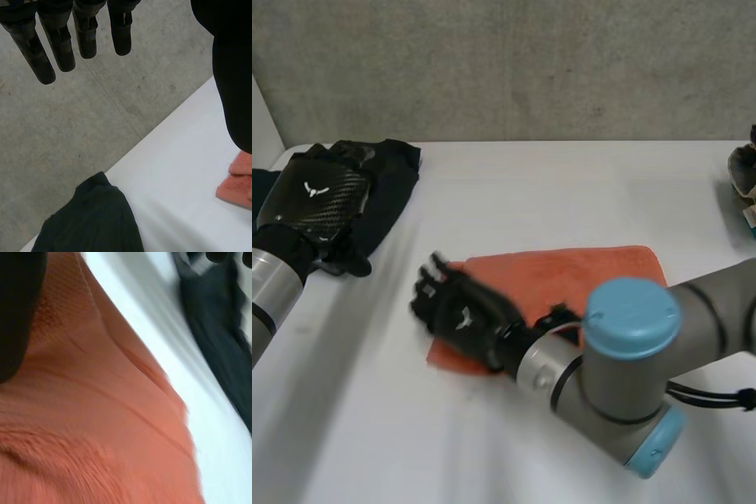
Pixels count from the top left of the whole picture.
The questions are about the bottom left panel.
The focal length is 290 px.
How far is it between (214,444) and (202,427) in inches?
1.40

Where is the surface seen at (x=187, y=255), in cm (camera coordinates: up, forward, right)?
(19.2, 43.2, 9.6)

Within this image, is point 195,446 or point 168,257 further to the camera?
point 168,257

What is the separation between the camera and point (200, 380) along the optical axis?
0.366 m

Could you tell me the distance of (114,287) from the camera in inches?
10.28

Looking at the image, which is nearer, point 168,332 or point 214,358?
point 168,332

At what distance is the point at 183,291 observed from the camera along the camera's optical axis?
38.9cm

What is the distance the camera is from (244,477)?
40.4cm

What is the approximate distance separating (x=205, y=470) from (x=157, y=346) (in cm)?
14.1

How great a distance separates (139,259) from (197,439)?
213 mm

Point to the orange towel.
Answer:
(81, 446)

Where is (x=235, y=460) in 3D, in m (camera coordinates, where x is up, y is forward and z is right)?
(-0.118, 0.394, 0.155)

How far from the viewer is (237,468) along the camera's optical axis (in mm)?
391

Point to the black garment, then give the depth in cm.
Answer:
(226, 338), 52.1 cm

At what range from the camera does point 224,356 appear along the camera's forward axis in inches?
18.20

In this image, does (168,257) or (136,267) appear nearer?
(136,267)

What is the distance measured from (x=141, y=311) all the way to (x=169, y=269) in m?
0.144

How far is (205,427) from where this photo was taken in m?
0.336

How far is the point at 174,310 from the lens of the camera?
370 millimetres
